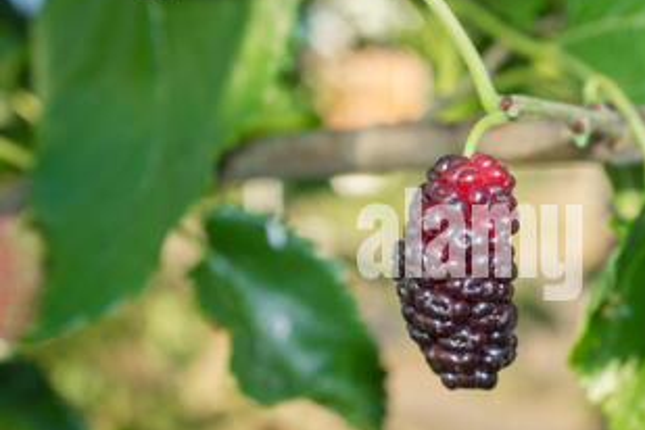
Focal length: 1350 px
<question>Okay, the ripe mulberry at (462, 270) versus the tree branch at (610, 140): which one's closer to the camera?</question>
<answer>The ripe mulberry.</answer>
<question>Looking at this picture, how long is the ripe mulberry at (462, 270)? No need to be exact.</question>
<answer>2 centimetres.</answer>
<question>Please give distance of the ripe mulberry at (462, 270) from the tree branch at (610, 140). No need to be exact.</question>
<answer>4 centimetres.</answer>
